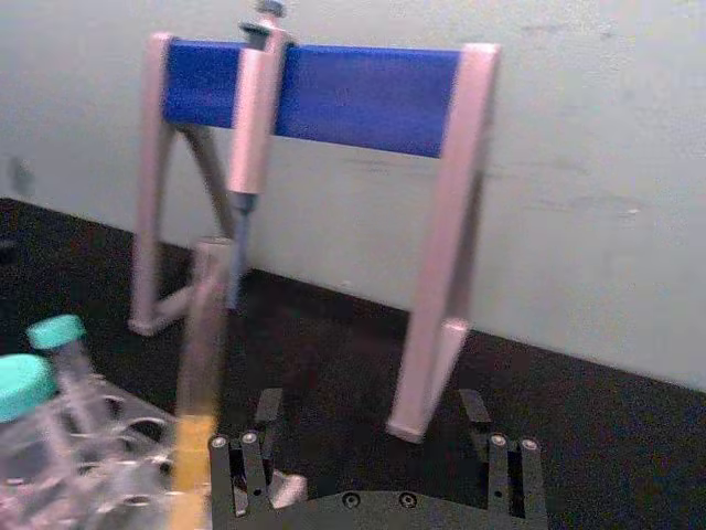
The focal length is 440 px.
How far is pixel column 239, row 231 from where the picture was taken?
0.348 m

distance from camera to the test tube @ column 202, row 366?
0.210 m

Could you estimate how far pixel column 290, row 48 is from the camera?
0.322 m

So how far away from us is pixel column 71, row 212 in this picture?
0.724 m

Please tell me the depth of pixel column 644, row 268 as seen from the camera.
0.377 m

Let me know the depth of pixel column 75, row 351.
0.240 m

